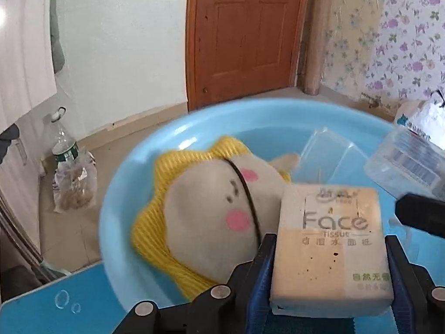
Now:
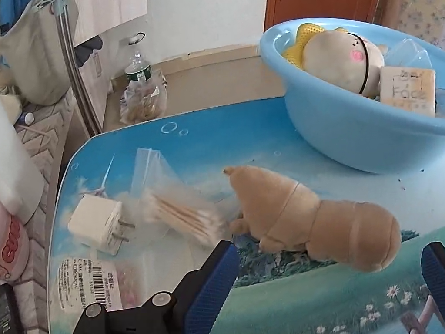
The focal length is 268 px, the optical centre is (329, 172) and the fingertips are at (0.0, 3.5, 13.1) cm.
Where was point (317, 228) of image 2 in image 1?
out of view
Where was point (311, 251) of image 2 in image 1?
out of view
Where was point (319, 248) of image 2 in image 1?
out of view
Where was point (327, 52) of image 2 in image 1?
[189, 226]
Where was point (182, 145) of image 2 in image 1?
[75, 328]
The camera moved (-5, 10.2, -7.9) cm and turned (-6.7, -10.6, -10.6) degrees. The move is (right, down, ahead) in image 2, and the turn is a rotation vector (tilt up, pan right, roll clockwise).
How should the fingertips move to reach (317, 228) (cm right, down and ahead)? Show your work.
Match in image 1: out of view, so can't triangulate
Depth ≈ 16.0 cm
Right of the camera = (x - centre x) · depth / focal length = (317 - 329) · 16.0 / 268 = -0.7 cm
Down from the camera = (y - centre y) · depth / focal length = (228 - 172) · 16.0 / 268 = 3.3 cm
Offset = (right, down, depth) - fingertips = (-0.7, 3.3, 16.0) - (0.0, 3.5, 13.1) = (-0.7, -0.2, 2.9) cm
Would the fingertips close on that exact spot? no
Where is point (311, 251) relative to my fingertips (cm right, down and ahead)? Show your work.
Match in image 1: out of view, so can't triangulate
Depth ≈ 16.4 cm
Right of the camera ≈ -1.1 cm
Down from the camera ≈ 5.0 cm
Offset = (right, down, depth) - fingertips = (-1.1, 5.0, 16.4) - (0.0, 3.5, 13.1) = (-1.1, 1.5, 3.3) cm
Would the fingertips close on that exact spot? no
